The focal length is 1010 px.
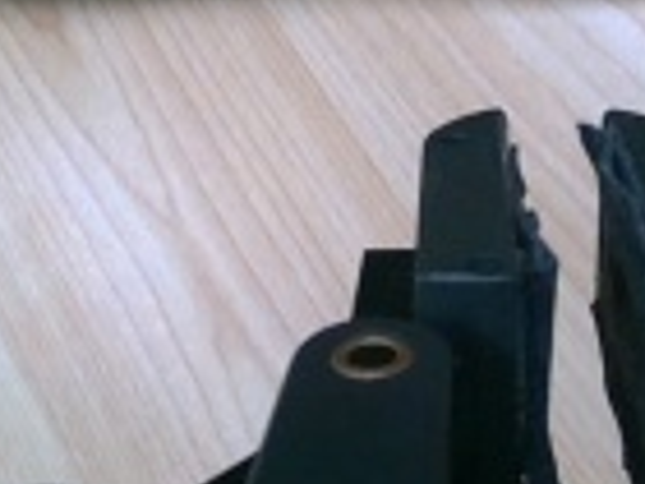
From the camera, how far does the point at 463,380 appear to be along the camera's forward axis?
0.075m

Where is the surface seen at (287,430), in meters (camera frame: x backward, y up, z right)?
(-0.064, -0.011, -0.002)

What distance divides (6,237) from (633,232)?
15.2cm

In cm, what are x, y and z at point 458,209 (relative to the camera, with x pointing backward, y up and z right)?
(-8.4, 0.3, 1.2)

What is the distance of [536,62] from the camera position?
186mm

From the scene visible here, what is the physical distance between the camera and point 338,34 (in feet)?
0.652

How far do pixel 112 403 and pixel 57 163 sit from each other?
0.163 ft

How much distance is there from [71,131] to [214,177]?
33mm

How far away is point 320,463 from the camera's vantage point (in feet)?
0.200

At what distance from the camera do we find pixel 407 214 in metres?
0.186

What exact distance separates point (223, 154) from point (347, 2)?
0.039 metres

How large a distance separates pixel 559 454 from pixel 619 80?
6.8 centimetres

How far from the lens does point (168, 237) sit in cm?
19.7

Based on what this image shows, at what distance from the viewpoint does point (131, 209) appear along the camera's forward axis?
20.1 cm

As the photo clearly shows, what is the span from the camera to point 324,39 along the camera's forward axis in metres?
0.199

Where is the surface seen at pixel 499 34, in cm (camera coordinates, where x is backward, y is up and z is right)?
(-19.0, 4.0, 3.5)

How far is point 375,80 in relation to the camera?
0.637ft
